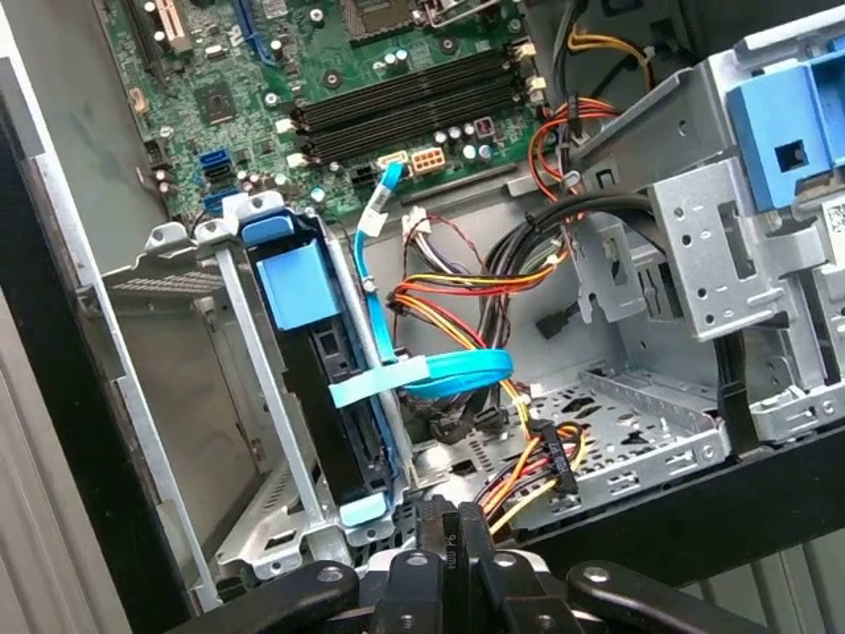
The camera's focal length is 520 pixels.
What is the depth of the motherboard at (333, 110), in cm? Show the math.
Actual size ≈ 24.9 cm
Opposite edges: (132, 110), (543, 110)
Size in pixels = 543 - 132 = 411 px
Depth = focal length × actual size / size in pixels = 520 × 24.9 / 411 = 31.5 cm
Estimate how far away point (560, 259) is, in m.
0.288
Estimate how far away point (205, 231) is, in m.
0.181
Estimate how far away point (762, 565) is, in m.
0.371
